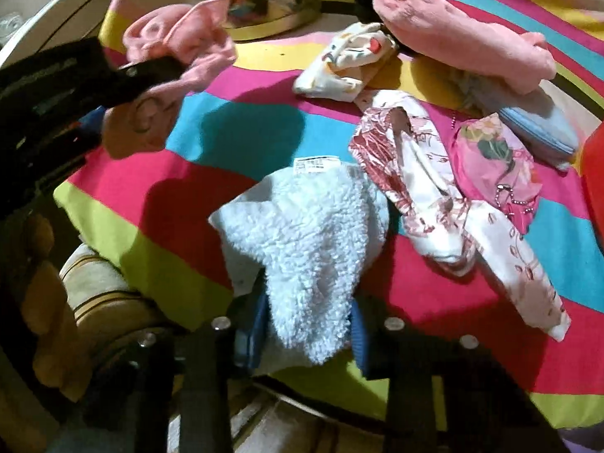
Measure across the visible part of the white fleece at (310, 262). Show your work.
True span ≈ 7.5 cm
Endpoints: (234, 289), (385, 237)
Span in pixels = √((385 - 234)² + (289 - 237)²) = 160 px
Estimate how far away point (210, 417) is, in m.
0.041
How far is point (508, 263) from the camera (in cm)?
8.3
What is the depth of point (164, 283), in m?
0.136
